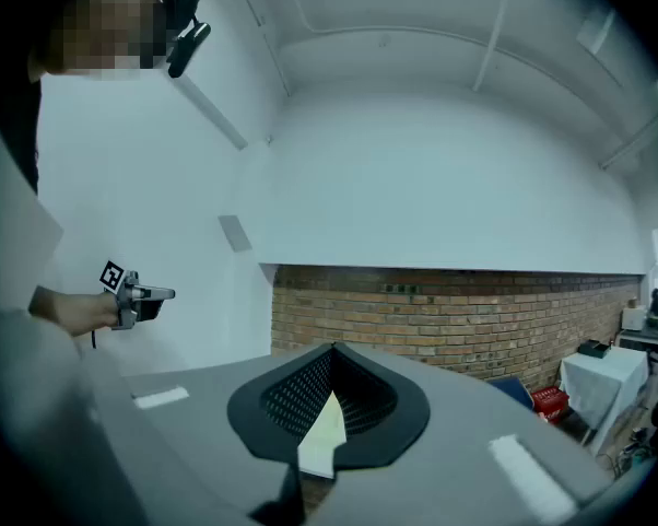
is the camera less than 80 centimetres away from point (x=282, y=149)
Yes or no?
No

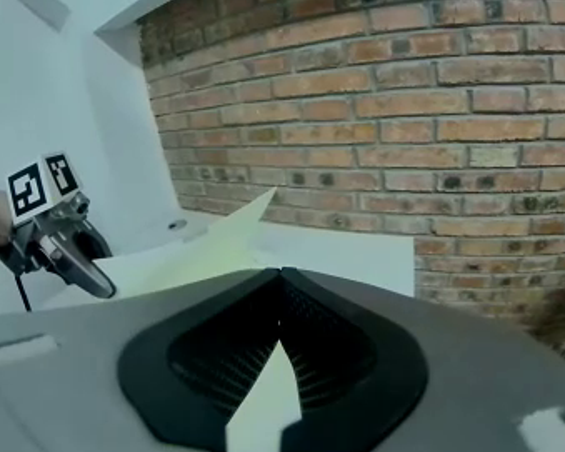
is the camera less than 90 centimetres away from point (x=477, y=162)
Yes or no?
Yes

